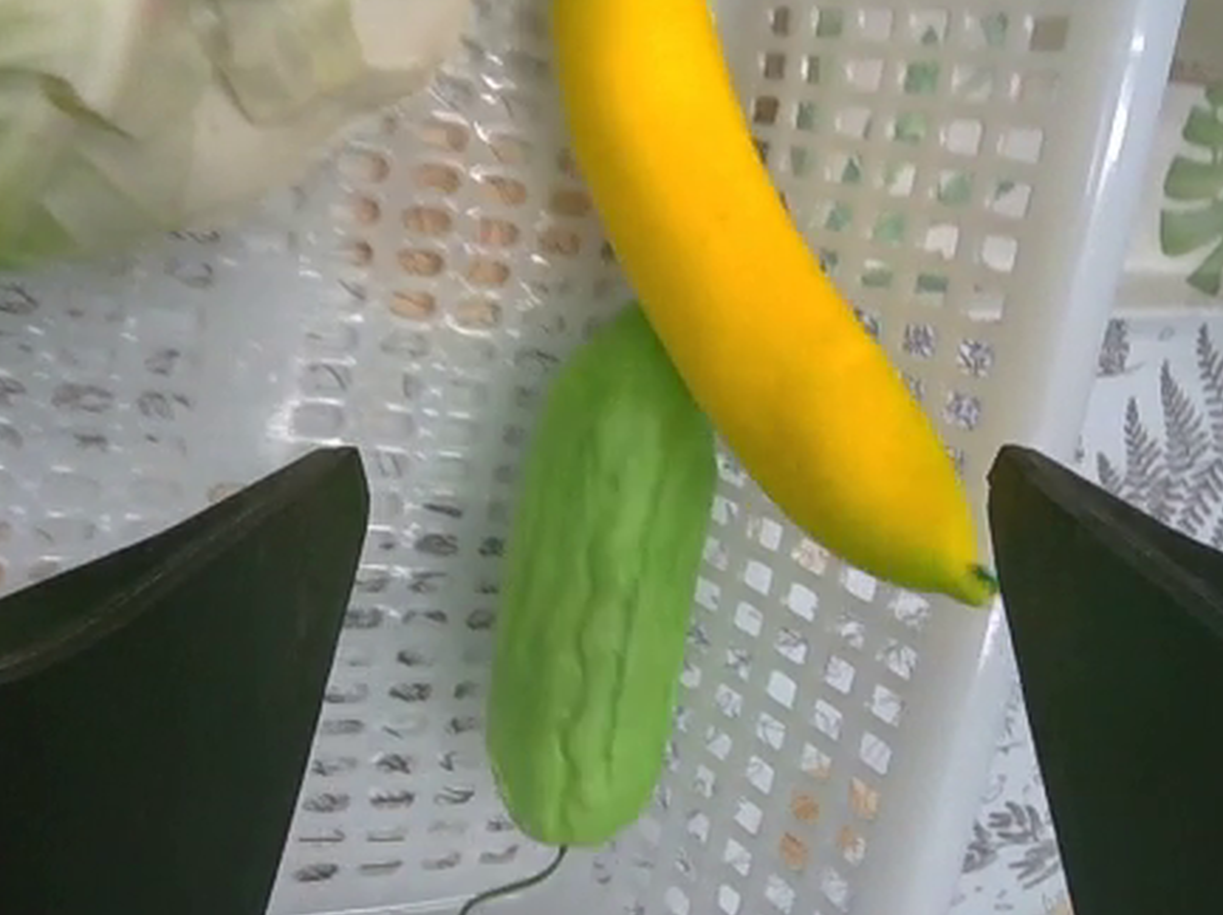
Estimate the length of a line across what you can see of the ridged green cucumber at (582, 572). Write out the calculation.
True size ≈ 4.3 cm
Edges: (507, 560), (696, 592)
Size in pixels = √((696 - 507)² + (592 - 560)²) = 192 px
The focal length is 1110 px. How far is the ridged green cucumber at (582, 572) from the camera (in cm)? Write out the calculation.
Depth = focal length × true size / size in pixels = 1110 × 4.3 / 192 = 24.9 cm
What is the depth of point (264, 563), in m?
0.115
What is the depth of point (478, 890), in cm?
29.5
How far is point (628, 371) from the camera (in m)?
0.244
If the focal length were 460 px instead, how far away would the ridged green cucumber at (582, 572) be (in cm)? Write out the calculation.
Depth = focal length × true size / size in pixels = 460 × 4.3 / 192 = 10.3 cm
